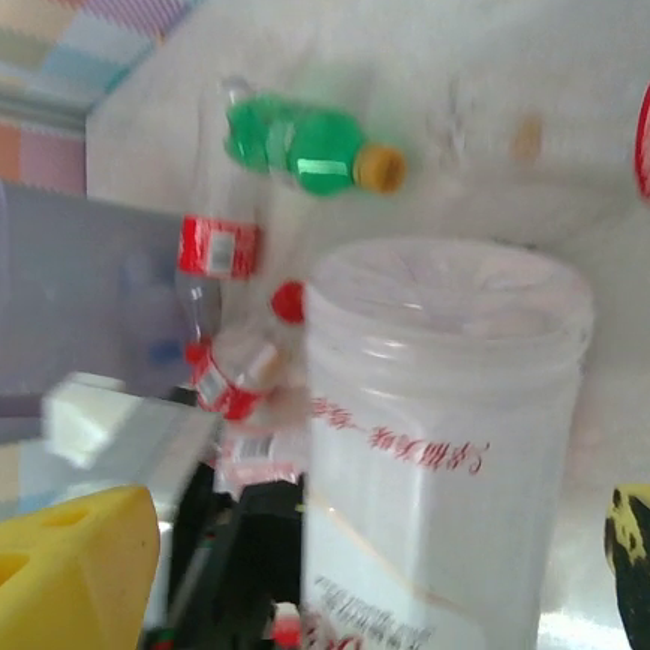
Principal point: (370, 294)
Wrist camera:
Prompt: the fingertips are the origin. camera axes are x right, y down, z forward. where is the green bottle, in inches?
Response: (-1.5, -5.3, 11.4)

